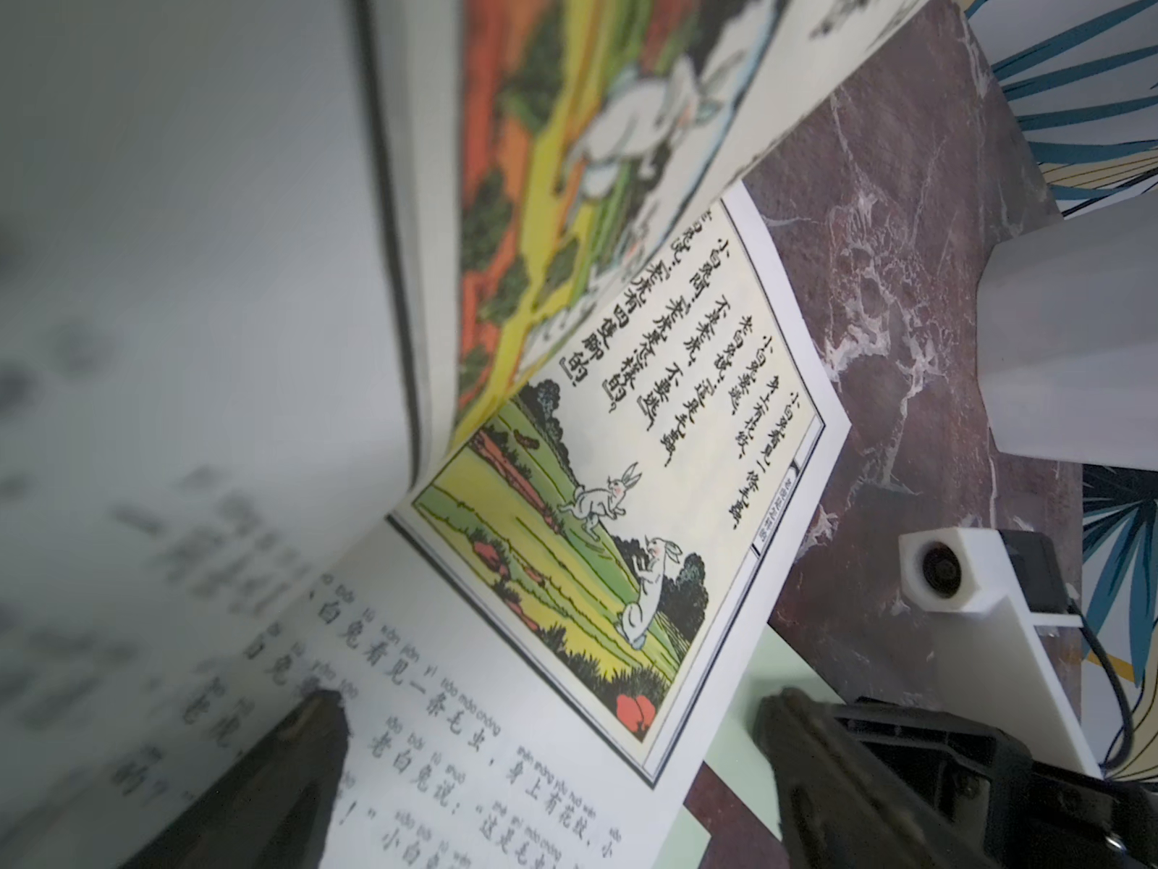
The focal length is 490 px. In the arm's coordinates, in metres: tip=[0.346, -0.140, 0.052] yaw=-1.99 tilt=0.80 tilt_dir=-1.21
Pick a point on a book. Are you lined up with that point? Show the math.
Book: at (471, 472)
Spot straight below the gripper: (471, 650)
Offset right in the image ≈ -0.001 m
Offset up in the image ≈ 0.042 m
Image right, in the arm's axes = (cos(yaw), sin(yaw)) = (cos(-1.99), sin(-1.99)) = (-0.407, -0.913)
Image up, in the arm's axes = (-sin(yaw), cos(yaw)) = (0.913, -0.407)
Move = offset right * image right + offset up * image up = -0.001 * (-0.407, -0.913) + 0.042 * (0.913, -0.407) = (0.039, -0.016) m
Target = tip + move = (0.346, -0.140) + (0.039, -0.016) = (0.385, -0.156) m
Length of the move = sqrt(0.039^2 + (-0.016)^2) = 0.042 m
Lined up (within 0.02 m)? 0.042 >= 0.02, so no
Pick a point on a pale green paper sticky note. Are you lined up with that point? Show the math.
Pale green paper sticky note: at (775, 671)
Spot straight below the gripper: (471, 650)
Offset right in the image ≈ 0.135 m
Offset up in the image ≈ -0.035 m
Image right, in the arm's axes = (cos(yaw), sin(yaw)) = (cos(-1.99), sin(-1.99)) = (-0.407, -0.913)
Image up, in the arm's axes = (-sin(yaw), cos(yaw)) = (0.913, -0.407)
Move = offset right * image right + offset up * image up = 0.135 * (-0.407, -0.913) + (-0.035) * (0.913, -0.407) = (-0.087, -0.109) m
Target = tip + move = (0.346, -0.140) + (-0.087, -0.109) = (0.259, -0.249) m
Length of the move = sqrt((-0.087)^2 + (-0.109)^2) = 0.139 m
Lined up (within 0.02 m)? 0.139 >= 0.02, so no
